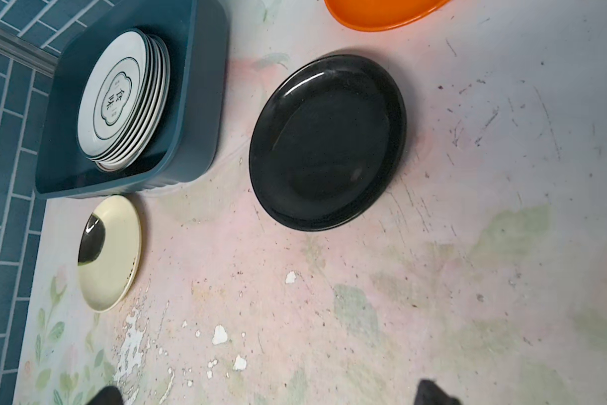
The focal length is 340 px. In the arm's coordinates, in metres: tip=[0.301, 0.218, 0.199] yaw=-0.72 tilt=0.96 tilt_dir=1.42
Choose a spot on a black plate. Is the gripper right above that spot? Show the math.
Black plate: at (326, 141)
Going straight down, the gripper lands at: (419, 351)
Error right in the image ~ -0.055 m
Error up in the image ~ 0.166 m
Image right, in the arm's axes = (cos(yaw), sin(yaw)) = (cos(-0.72), sin(-0.72)) = (0.752, -0.659)
Image up, in the arm's axes = (-sin(yaw), cos(yaw)) = (0.659, 0.752)
Move = error right * image right + error up * image up = -0.055 * (0.752, -0.659) + 0.166 * (0.659, 0.752) = (0.068, 0.161) m
New position = tip + move = (0.301, 0.218) + (0.068, 0.161) = (0.369, 0.379) m
Length of the move = sqrt(0.068**2 + 0.161**2) = 0.175 m
Lined up (within 0.02 m)? 0.175 >= 0.02, so no
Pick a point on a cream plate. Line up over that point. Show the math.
Cream plate: at (110, 253)
Going straight down, the gripper lands at: (419, 351)
Error right in the image ~ -0.395 m
Error up in the image ~ 0.103 m
Image right, in the arm's axes = (cos(yaw), sin(yaw)) = (cos(-0.72), sin(-0.72)) = (0.752, -0.659)
Image up, in the arm's axes = (-sin(yaw), cos(yaw)) = (0.659, 0.752)
Move = error right * image right + error up * image up = -0.395 * (0.752, -0.659) + 0.103 * (0.659, 0.752) = (-0.229, 0.338) m
New position = tip + move = (0.301, 0.218) + (-0.229, 0.338) = (0.072, 0.556) m
Length of the move = sqrt((-0.229)**2 + 0.338**2) = 0.408 m
Lined up before moving (within 0.02 m)? 0.408 >= 0.02, so no
